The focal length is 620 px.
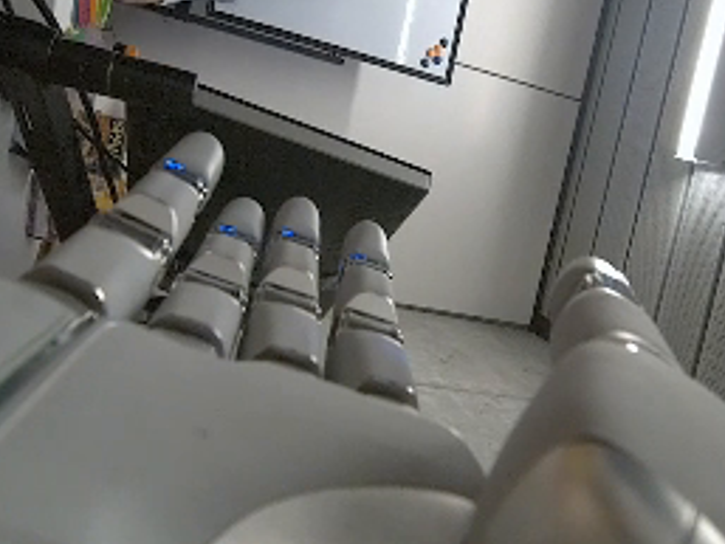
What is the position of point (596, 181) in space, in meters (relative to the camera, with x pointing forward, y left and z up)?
(2.277, -0.889, 0.319)

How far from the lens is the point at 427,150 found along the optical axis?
2313 mm

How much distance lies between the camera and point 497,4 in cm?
225.4

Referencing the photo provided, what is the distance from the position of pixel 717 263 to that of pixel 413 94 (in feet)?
3.75

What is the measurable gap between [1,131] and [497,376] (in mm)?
1514

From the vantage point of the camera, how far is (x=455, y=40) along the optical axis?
6.632 feet

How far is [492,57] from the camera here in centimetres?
229.8

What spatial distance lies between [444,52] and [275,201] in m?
1.40

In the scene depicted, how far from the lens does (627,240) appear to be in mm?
2077

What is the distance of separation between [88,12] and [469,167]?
1811 mm

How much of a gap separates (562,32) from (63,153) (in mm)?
2193

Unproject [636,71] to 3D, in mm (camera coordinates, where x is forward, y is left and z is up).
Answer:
(2130, -988, 668)

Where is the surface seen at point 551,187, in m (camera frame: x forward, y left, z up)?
(2.462, -0.773, 0.322)

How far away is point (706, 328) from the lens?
1.72 metres

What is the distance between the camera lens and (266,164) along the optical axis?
0.78 m

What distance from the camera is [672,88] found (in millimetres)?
1948

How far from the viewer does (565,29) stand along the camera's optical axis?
2334mm
